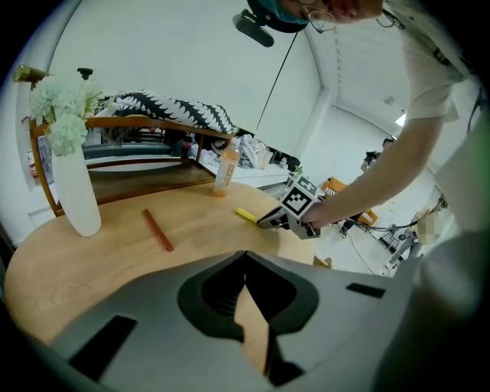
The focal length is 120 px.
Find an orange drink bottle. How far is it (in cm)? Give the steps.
Location: (226, 172)
Opposite edges: (220, 196), (235, 138)
Size in pixels = sqrt((235 - 220)**2 + (196 - 138)**2) = 60 px
Actual size ~ 21.7 cm
Distance from the camera = focal length * actual size / size in pixels = 120 * 21.7 / 60 = 43.4 cm
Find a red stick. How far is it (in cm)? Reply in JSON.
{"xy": [157, 230], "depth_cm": 22.4}
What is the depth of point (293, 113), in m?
1.652
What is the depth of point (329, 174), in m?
3.129
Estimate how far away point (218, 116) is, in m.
0.341
